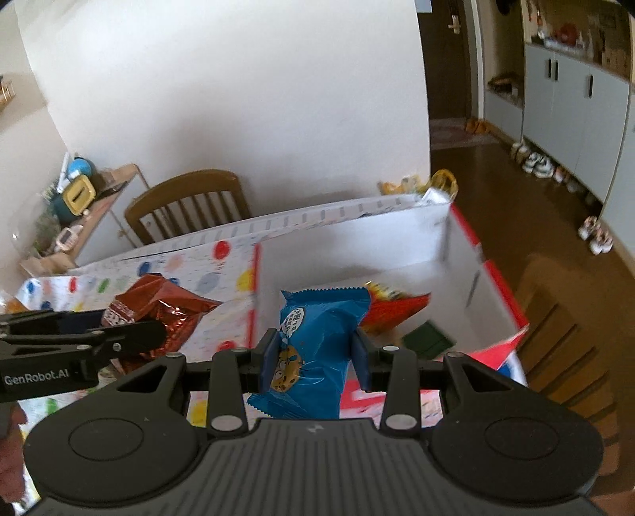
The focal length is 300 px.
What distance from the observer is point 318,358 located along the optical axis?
129mm

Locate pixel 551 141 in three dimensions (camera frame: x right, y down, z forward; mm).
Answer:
(1679, -874, 1469)

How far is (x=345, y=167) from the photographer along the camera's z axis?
122.6 cm

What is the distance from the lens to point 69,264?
2.270 ft

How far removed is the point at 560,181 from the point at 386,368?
2.38 m

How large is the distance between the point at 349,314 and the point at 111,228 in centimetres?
111.1

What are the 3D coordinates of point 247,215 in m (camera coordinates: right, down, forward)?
(-0.208, -0.154, 0.896)

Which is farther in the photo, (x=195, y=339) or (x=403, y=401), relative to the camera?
(x=195, y=339)

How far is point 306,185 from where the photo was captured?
50.53 inches

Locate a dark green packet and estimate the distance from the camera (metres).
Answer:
(427, 339), 0.340 metres

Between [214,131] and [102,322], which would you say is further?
[214,131]

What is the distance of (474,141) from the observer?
7.055ft

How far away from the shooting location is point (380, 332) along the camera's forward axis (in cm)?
34.5

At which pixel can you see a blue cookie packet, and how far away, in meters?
(314, 341), 0.132 meters

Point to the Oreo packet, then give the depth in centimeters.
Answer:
(159, 306), 17.0 centimeters

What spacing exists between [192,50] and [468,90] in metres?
2.58

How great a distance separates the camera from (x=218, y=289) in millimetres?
503

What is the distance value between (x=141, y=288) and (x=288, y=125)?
3.476 ft

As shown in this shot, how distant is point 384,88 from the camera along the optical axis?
97.8 centimetres

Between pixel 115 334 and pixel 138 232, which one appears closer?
pixel 115 334
